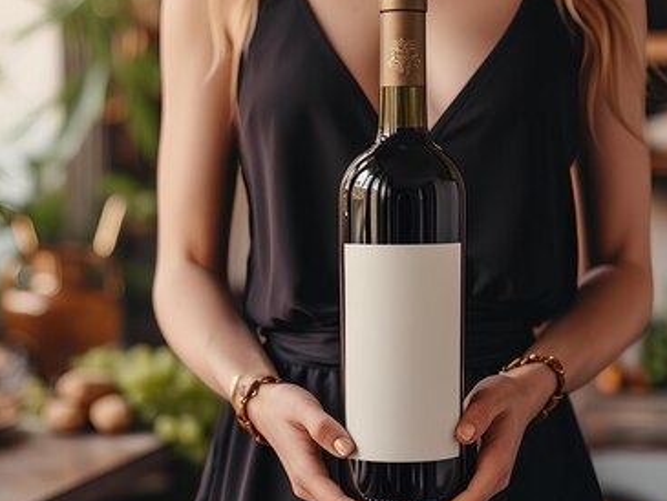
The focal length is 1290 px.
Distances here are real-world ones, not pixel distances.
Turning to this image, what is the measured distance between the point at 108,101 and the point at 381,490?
74.1 inches

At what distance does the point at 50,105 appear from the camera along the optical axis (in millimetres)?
2493

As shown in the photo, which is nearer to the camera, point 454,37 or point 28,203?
point 454,37

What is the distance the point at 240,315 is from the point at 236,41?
0.22m

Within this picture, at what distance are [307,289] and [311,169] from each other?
0.09 metres

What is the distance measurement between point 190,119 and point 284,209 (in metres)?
0.12

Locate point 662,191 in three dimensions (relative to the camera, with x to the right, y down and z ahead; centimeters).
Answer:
(73, -13, 283)

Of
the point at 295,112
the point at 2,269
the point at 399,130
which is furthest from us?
the point at 2,269

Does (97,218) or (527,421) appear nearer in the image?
(527,421)

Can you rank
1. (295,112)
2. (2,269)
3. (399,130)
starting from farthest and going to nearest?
1. (2,269)
2. (295,112)
3. (399,130)

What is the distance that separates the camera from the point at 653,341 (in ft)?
8.41

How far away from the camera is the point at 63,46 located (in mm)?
2693

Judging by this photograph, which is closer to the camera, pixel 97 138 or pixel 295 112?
pixel 295 112

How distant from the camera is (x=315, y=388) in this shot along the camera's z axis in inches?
38.7

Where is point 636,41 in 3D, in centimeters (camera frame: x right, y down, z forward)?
(25, -17, 104)

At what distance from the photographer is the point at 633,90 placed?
1.05 metres

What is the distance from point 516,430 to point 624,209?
28 centimetres

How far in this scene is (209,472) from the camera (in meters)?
1.09

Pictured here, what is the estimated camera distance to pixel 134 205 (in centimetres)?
259

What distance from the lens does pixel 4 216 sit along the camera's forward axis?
2.46 meters

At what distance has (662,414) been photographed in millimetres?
2354

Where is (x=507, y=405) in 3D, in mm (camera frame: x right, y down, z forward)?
(112, 100, 829)

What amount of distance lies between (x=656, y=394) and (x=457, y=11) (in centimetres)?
169
